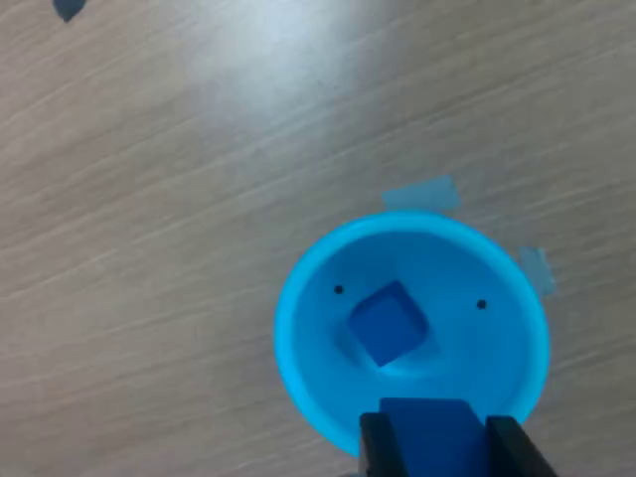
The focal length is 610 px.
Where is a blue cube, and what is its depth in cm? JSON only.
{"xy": [388, 322], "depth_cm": 26.4}
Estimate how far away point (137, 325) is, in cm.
32.5
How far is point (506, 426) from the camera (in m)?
0.149
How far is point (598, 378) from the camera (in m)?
0.288
